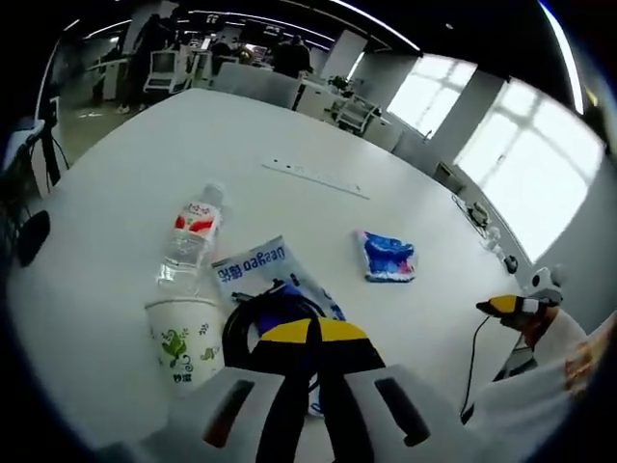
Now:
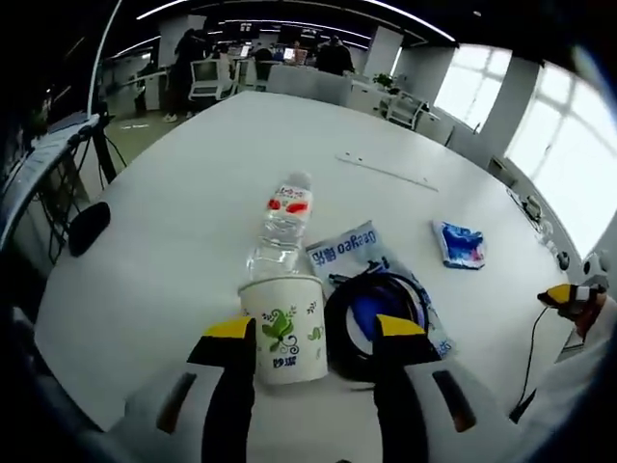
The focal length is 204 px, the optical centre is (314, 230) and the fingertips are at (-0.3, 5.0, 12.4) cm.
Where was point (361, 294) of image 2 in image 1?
[264, 312]
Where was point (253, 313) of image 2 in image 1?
[155, 330]
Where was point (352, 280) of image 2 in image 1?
[254, 299]
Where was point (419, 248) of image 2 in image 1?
[340, 261]
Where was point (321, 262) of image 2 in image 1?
[227, 279]
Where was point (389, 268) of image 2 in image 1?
[299, 285]
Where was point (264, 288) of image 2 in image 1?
[162, 309]
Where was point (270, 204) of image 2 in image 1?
[177, 222]
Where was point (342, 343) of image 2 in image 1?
[243, 360]
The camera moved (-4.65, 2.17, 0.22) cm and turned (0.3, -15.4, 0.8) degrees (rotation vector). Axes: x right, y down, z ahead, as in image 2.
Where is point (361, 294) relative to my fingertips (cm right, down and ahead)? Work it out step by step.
Same point in image 1: (264, 312)
Lens distortion: too large to triangulate
Depth ≈ 20.2 cm
Right of the camera ≈ 4.9 cm
Down from the camera ≈ 6.7 cm
Offset = (right, down, depth) - fingertips = (4.9, 6.7, 20.2) - (-0.3, 5.0, 12.4) = (5.2, 1.7, 7.8) cm
If I closed now, would that point be between the fingertips? no
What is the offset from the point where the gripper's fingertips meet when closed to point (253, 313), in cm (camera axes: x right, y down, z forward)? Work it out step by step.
Same point in image 1: (155, 330)
Lens distortion: too large to triangulate
Depth ≈ 13.6 cm
Right of the camera ≈ -4.5 cm
Down from the camera ≈ 6.1 cm
Offset = (right, down, depth) - fingertips = (-4.5, 6.1, 13.6) - (-0.3, 5.0, 12.4) = (-4.2, 1.1, 1.2) cm
If I closed now, would that point be between the fingertips? maybe
